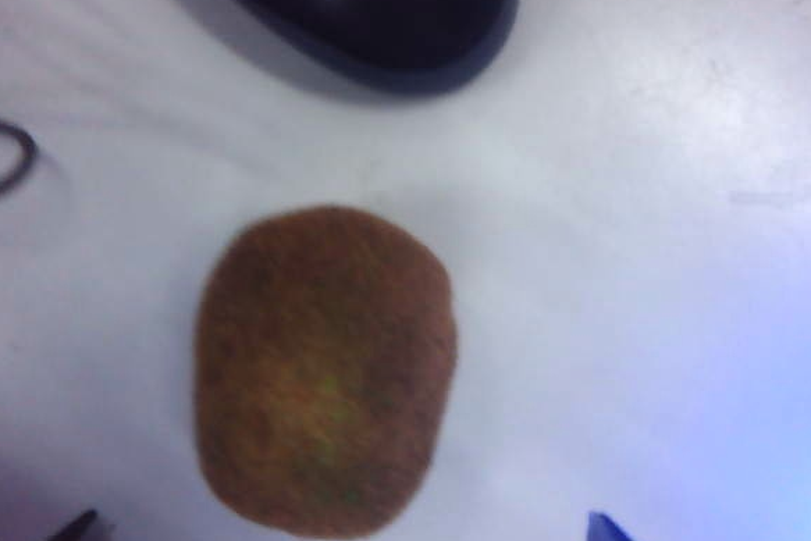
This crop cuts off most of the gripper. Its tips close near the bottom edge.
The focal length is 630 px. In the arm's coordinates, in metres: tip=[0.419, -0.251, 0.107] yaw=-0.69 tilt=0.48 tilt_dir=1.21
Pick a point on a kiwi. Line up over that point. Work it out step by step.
Kiwi: at (324, 370)
Spot straight below the gripper: (377, 463)
Offset right in the picture ≈ -0.009 m
Offset up in the picture ≈ 0.019 m
Picture right, in the arm's axes = (cos(yaw), sin(yaw)) = (cos(-0.69), sin(-0.69)) = (0.771, -0.637)
Picture up, in the arm's axes = (-sin(yaw), cos(yaw)) = (0.637, 0.771)
Move = offset right × picture right + offset up × picture up = -0.009 × (0.771, -0.637) + 0.019 × (0.637, 0.771) = (0.005, 0.020) m
Goal = tip + move = (0.419, -0.251) + (0.005, 0.020) = (0.424, -0.231) m
Length of the move = √(0.005² + 0.020²) = 0.021 m
Lined up to begin with (within 0.02 m)? 0.021 ≥ 0.02, so no
